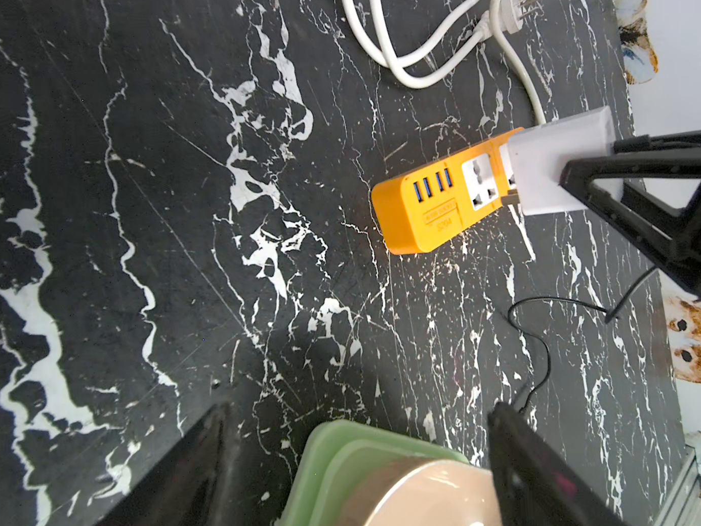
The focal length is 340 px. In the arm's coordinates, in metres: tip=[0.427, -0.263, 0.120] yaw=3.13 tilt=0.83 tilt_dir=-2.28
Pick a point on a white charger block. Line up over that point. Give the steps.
White charger block: at (573, 138)
Where the gripper would land: (249, 354)
Offset right in the image ≈ 0.140 m
Offset up in the image ≈ 0.108 m
Image right, in the arm's axes = (cos(yaw), sin(yaw)) = (cos(3.13), sin(3.13)) = (-1.000, 0.012)
Image up, in the arm's axes = (-sin(yaw), cos(yaw)) = (-0.012, -1.000)
Move = offset right · image right + offset up · image up = 0.140 · (-1.000, 0.012) + 0.108 · (-0.012, -1.000) = (-0.141, -0.106) m
New position = tip + move = (0.427, -0.263) + (-0.141, -0.106) = (0.286, -0.369) m
Distance to move = √((-0.141)² + (-0.106)²) = 0.176 m
Lined up to begin with (within 0.02 m)? 0.176 ≥ 0.02, so no
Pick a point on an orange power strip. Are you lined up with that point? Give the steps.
Orange power strip: at (439, 199)
Where the gripper would land: (249, 354)
Offset right in the image ≈ 0.109 m
Offset up in the image ≈ 0.084 m
Image right, in the arm's axes = (cos(yaw), sin(yaw)) = (cos(3.13), sin(3.13)) = (-1.000, 0.012)
Image up, in the arm's axes = (-sin(yaw), cos(yaw)) = (-0.012, -1.000)
Move = offset right · image right + offset up · image up = 0.109 · (-1.000, 0.012) + 0.084 · (-0.012, -1.000) = (-0.110, -0.083) m
New position = tip + move = (0.427, -0.263) + (-0.110, -0.083) = (0.317, -0.346) m
Distance to move = √((-0.110)² + (-0.083)²) = 0.138 m
Lined up (within 0.02 m)? 0.138 ≥ 0.02, so no
